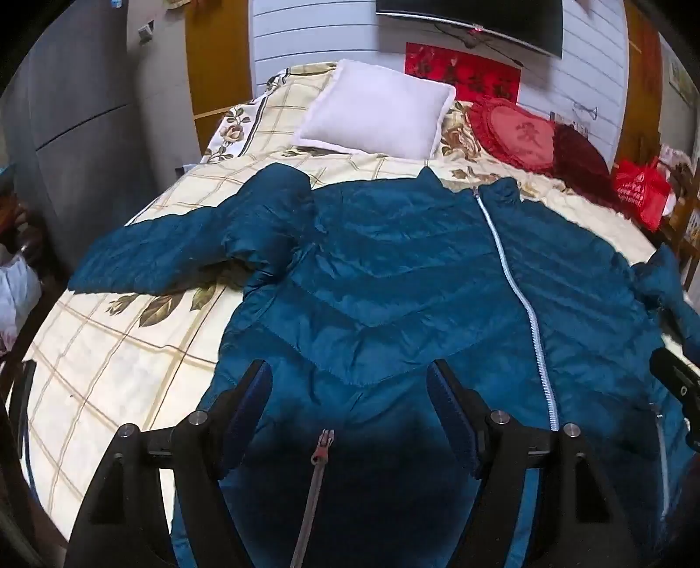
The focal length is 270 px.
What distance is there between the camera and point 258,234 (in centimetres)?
22.1

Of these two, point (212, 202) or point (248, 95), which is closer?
point (212, 202)

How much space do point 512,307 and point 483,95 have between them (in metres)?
1.054

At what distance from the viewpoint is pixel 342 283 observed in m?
0.251

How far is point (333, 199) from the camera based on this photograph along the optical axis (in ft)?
1.202

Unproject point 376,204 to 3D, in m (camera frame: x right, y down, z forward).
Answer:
(0.036, -0.122, 0.357)

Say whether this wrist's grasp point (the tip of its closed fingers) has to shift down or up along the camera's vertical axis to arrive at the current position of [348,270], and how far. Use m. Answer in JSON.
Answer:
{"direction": "up", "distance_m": 0.057}

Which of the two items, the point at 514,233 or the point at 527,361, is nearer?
the point at 527,361

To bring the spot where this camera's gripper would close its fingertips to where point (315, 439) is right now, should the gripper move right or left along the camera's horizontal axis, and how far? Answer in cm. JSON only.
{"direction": "left", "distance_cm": 2.2}

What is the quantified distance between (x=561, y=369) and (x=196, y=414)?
0.261 m

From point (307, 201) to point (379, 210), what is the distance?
0.338 ft

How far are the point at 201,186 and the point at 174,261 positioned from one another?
305mm

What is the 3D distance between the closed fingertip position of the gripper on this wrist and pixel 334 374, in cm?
6.2

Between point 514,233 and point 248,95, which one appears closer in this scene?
point 514,233

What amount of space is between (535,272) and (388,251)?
0.616ft

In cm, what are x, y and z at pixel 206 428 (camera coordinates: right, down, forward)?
(-4.3, 4.0, 6.4)

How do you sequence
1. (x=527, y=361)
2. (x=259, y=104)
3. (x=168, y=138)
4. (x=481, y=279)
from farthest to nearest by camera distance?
(x=168, y=138) → (x=259, y=104) → (x=481, y=279) → (x=527, y=361)

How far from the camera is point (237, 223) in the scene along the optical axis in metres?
0.223

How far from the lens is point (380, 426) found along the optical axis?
0.522 ft

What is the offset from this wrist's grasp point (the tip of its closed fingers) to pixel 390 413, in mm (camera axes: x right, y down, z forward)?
(27, 45, 34)

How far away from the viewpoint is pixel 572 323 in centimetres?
20.4

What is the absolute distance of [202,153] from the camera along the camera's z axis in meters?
1.069

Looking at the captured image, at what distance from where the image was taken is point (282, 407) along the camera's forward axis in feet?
0.539

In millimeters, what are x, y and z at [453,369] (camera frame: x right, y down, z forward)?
(77, 57, 184)

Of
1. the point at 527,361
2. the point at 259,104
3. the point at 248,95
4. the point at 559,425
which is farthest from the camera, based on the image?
the point at 248,95

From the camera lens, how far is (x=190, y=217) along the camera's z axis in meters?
0.341

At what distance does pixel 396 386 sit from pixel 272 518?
123 mm
